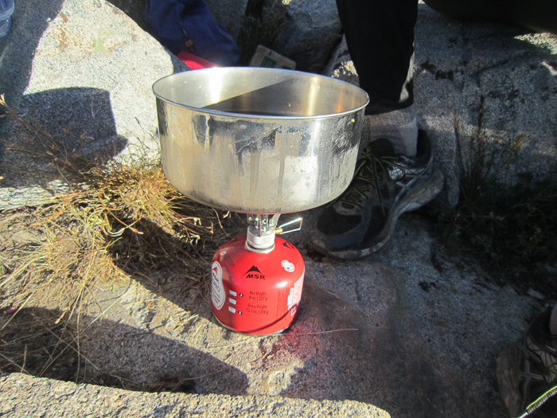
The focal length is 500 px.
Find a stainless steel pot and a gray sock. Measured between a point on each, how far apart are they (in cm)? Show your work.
Stainless steel pot: pixel (259, 137), depth ≈ 43.7 cm
Gray sock: pixel (396, 130), depth ≈ 73.2 cm
Offset across the image ≈ 19.5 cm
Depth offset = 73.2 - 43.7 = 29.5 cm
Distance = sqrt(offset across the image^2 + depth offset^2) = sqrt(19.5^2 + 29.5^2) = 35.4 cm
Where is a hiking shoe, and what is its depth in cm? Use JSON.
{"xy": [376, 200], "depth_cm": 72.5}
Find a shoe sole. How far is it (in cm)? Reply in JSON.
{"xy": [393, 216], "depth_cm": 73.0}
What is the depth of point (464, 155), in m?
0.800
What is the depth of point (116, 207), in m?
0.668
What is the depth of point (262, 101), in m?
0.591
